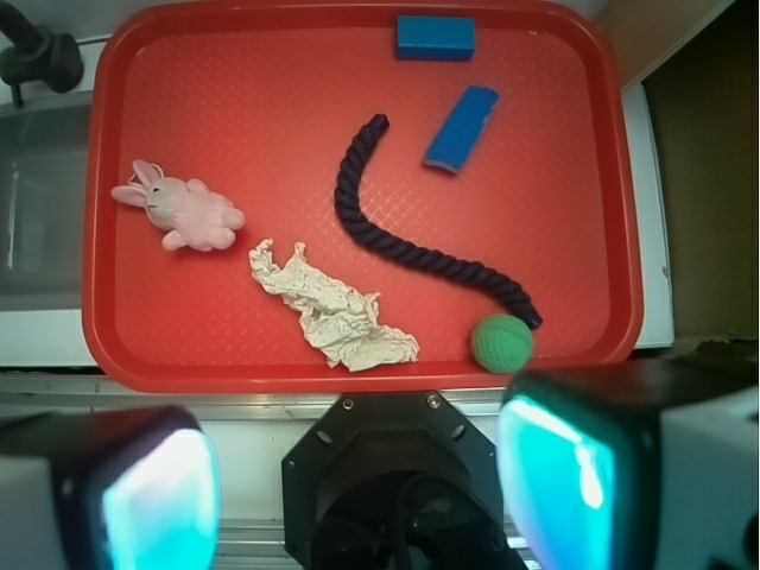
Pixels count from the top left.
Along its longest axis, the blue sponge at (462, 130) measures 2.7 in.
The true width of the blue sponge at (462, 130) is 1.1 in.
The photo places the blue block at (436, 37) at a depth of 11.5 in.
